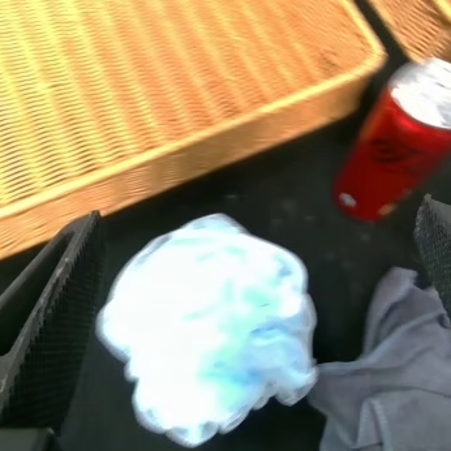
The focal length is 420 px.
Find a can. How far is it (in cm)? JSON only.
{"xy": [433, 97], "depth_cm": 25.4}
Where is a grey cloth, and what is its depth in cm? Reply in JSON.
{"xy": [400, 402], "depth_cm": 30.1}
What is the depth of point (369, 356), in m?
0.30
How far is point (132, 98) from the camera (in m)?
0.40
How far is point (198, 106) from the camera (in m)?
0.41
